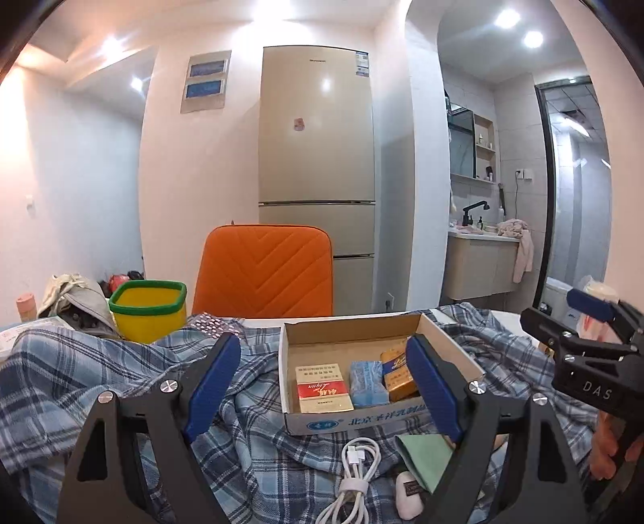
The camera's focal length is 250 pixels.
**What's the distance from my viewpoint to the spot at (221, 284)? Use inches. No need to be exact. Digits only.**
23

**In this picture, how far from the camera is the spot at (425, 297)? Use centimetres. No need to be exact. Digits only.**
133

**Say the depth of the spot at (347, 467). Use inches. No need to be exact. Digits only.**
6

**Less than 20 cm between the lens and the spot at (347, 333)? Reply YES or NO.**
NO

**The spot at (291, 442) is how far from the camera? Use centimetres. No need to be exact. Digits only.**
19

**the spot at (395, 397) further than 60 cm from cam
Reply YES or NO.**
NO

